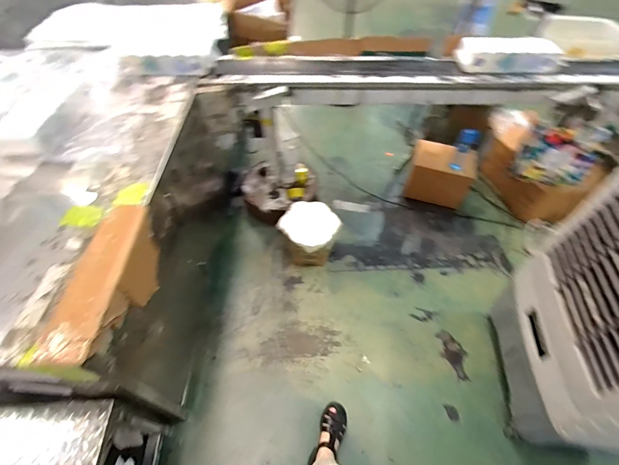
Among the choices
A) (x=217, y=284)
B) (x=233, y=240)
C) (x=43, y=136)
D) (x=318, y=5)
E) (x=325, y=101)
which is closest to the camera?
(x=43, y=136)

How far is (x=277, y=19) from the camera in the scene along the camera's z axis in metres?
1.826

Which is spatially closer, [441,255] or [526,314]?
[526,314]

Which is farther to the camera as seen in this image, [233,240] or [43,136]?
[233,240]

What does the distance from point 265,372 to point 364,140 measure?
2045 millimetres

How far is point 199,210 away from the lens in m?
1.566

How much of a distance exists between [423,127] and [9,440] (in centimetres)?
244.6

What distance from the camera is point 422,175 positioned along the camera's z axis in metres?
1.869

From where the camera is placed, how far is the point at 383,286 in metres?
1.598

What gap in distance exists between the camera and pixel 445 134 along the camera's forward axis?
214.7cm

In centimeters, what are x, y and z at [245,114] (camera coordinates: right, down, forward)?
(-29.6, -54.6, 148.5)

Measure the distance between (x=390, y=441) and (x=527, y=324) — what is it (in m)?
0.676

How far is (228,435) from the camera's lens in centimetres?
122.3

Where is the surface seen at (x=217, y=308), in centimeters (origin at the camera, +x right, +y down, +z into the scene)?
(-43.1, 35.5, 149.6)

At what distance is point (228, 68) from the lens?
1.355 metres

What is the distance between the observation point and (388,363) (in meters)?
1.414

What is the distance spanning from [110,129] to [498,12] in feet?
5.675

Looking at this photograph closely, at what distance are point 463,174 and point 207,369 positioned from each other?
1587 mm

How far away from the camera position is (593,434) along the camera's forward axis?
86.2 cm

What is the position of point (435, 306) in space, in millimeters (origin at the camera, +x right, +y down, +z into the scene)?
(606, 358, 1544)

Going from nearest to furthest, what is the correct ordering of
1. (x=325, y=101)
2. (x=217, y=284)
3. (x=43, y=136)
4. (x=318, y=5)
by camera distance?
(x=43, y=136), (x=325, y=101), (x=217, y=284), (x=318, y=5)

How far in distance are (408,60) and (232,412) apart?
1701mm

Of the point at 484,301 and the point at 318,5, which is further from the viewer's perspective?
the point at 318,5
